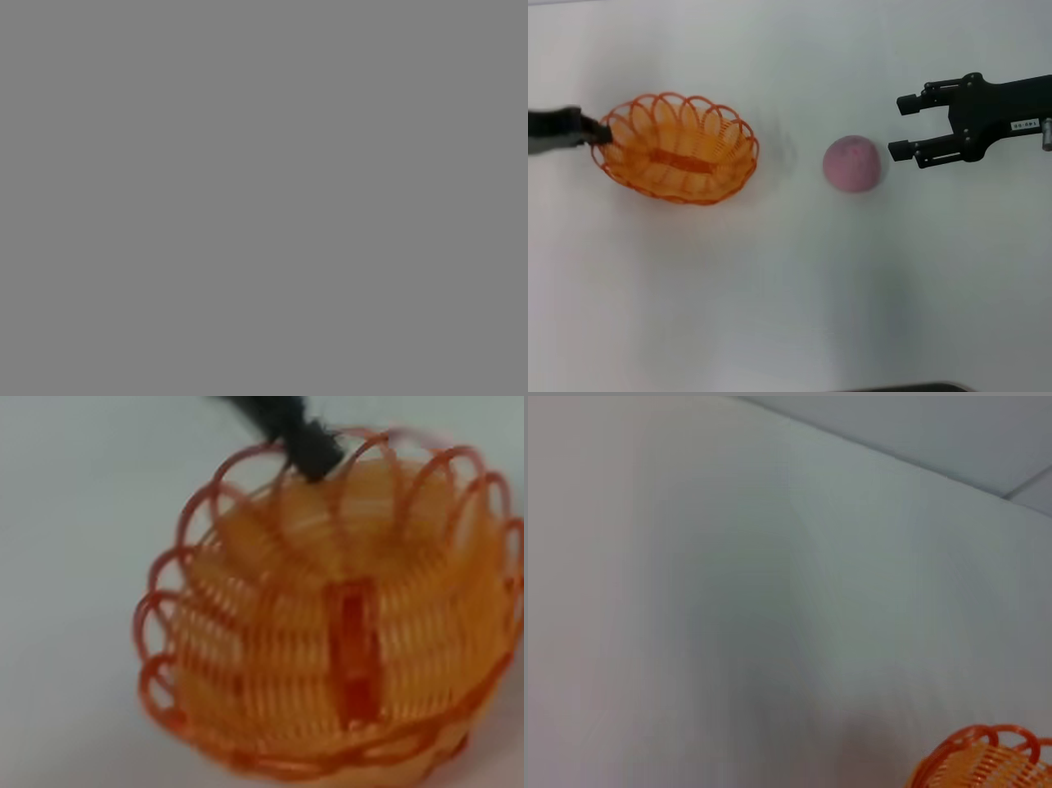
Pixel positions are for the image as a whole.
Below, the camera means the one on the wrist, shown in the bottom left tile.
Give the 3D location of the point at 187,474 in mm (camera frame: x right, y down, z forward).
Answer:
(-39, -61, 629)

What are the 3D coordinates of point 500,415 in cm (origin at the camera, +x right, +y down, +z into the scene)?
(12.2, -9.1, 61.8)

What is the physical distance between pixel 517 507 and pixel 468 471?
0.043m

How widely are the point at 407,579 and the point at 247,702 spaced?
0.075 meters

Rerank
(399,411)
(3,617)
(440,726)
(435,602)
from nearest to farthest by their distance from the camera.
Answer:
(440,726)
(435,602)
(3,617)
(399,411)

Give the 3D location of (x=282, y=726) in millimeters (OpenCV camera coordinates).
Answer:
(7, 45, 418)

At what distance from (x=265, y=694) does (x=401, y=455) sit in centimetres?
21.3

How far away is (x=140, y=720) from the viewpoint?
0.469 meters

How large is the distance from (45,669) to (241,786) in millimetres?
120

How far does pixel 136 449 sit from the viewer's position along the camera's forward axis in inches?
26.10

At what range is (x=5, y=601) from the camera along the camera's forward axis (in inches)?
21.95

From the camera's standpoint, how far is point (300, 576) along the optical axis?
453 mm

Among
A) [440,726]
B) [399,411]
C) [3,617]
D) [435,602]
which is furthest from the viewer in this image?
[399,411]

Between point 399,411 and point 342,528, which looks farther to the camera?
point 399,411

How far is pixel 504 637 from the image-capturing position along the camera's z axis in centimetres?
41.0

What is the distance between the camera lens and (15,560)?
1.921 feet

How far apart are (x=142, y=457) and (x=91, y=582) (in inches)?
4.68

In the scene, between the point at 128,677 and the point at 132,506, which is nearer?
the point at 128,677

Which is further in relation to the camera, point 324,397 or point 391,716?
point 324,397

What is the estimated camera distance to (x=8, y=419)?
2.388ft

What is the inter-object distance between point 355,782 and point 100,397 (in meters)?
0.402

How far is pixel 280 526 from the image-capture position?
459 millimetres

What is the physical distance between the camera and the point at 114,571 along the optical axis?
0.562m
